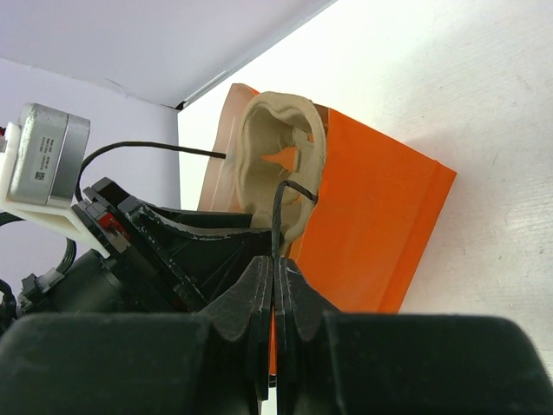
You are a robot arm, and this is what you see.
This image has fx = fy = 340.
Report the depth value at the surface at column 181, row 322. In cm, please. 3.2
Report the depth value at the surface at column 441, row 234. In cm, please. 40.8
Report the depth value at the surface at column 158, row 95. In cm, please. 84.8
